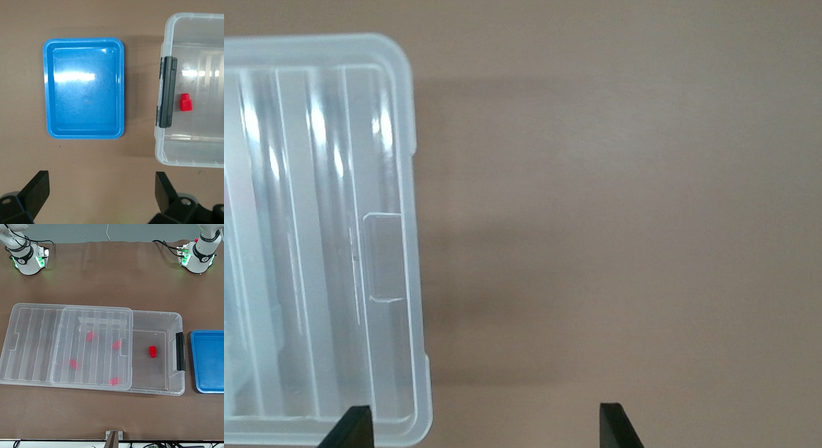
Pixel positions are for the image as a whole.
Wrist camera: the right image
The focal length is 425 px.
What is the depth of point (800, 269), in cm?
56.1
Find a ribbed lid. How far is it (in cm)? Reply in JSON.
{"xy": [294, 237], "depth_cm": 44.1}
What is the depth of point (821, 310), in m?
0.571
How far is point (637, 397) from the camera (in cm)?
60.8
